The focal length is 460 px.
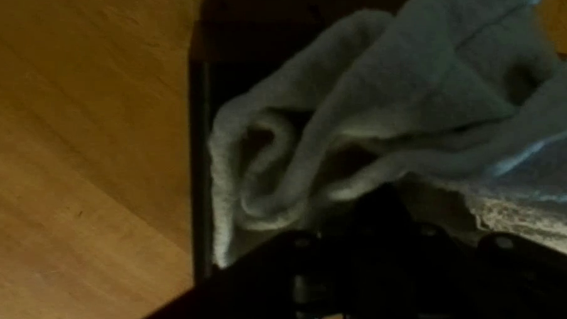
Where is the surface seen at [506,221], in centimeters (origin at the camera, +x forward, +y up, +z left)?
(13.3, -1.8, -6.4)

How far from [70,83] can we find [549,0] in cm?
27.0

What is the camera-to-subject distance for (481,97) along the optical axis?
0.119 meters

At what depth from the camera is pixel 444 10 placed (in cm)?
11.9

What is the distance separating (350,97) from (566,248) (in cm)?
7.8

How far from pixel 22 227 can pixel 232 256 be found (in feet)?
0.557

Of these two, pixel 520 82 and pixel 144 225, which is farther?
pixel 144 225

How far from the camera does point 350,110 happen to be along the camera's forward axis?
0.401 feet

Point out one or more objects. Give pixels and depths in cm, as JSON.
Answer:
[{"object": "towel", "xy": [429, 76], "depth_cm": 11.6}]

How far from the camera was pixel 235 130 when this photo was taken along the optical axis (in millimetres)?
133

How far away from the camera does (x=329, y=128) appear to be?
12.5 cm

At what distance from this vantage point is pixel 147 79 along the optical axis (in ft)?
0.802

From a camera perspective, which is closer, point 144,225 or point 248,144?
point 248,144

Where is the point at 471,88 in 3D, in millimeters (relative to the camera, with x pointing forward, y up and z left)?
(119, 19, -49)

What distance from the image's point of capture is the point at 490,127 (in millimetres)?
121

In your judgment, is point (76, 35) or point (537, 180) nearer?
point (537, 180)

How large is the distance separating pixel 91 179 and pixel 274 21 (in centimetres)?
13.3

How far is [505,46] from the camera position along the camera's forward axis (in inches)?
4.88
